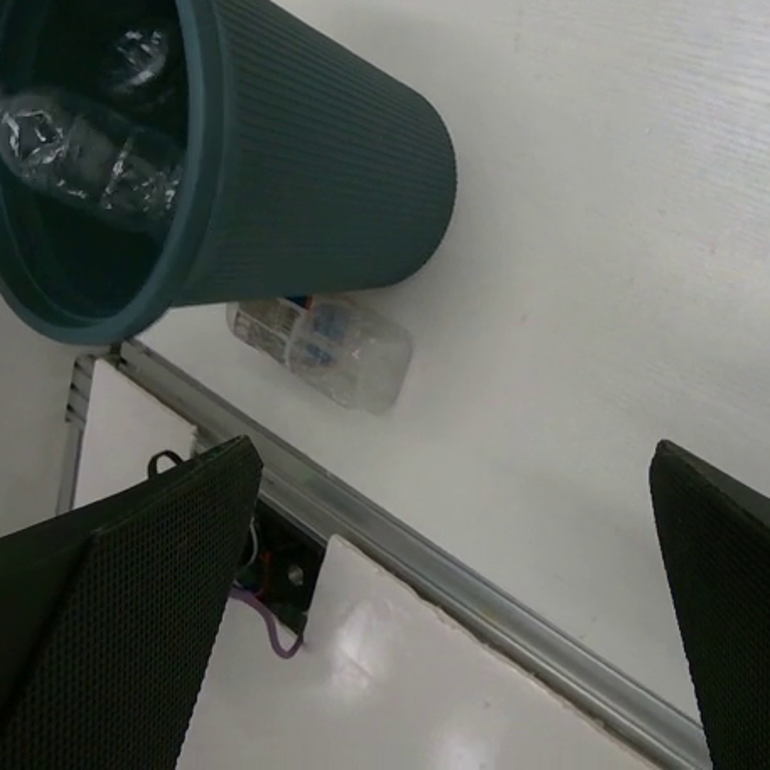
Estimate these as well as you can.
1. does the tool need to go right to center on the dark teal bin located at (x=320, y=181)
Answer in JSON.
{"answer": false}
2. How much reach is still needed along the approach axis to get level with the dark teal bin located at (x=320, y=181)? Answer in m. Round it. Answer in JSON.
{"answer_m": 0.23}
